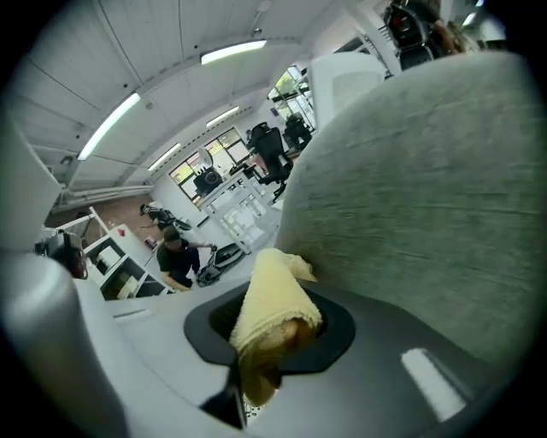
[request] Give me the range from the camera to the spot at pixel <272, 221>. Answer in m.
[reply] 1.74 meters
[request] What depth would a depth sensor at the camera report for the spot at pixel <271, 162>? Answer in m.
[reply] 1.68 meters
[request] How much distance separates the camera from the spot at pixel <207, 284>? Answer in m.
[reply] 1.39 meters
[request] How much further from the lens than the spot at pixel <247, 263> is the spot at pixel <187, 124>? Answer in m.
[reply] 1.36 meters
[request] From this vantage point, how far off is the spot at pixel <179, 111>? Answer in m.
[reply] 2.18 meters
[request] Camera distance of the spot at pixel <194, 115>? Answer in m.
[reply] 2.71 meters
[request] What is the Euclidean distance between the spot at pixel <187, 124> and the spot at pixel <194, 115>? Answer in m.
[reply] 0.31 meters
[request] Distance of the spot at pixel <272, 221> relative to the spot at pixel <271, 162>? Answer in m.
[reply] 0.80 meters
